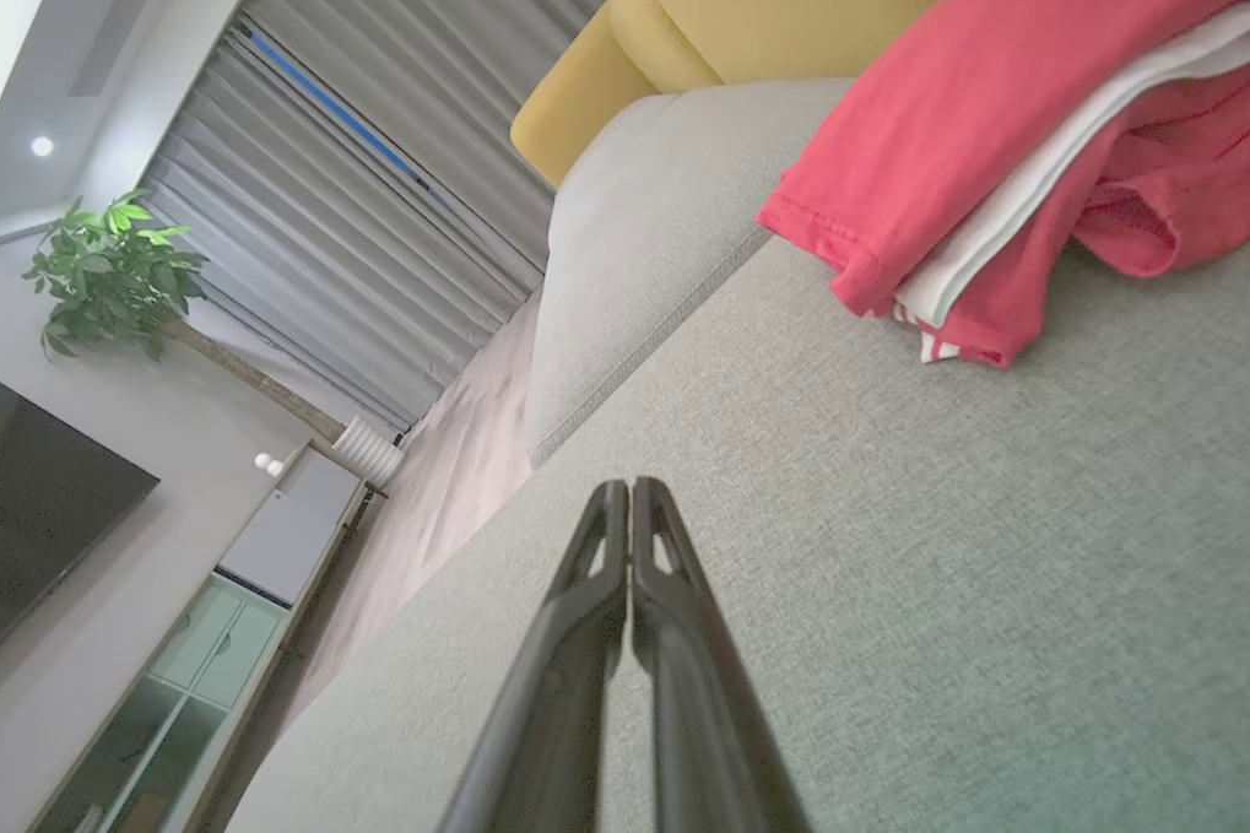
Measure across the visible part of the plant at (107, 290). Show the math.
True size: about 77.0 cm
Edges: (63, 354), (156, 221)
Apparent size = sqrt((156 - 63)^2 + (354 - 221)^2) = 162 px
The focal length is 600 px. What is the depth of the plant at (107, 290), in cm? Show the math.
Depth = focal length * true size / apparent size = 600 * 77.0 / 162 = 285.2 cm
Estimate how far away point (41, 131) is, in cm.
274.7
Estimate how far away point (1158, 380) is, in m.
0.151
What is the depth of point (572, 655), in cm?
6.9
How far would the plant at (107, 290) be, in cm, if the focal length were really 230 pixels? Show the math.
Depth = focal length * true size / apparent size = 230 * 77.0 / 162 = 109.3 cm
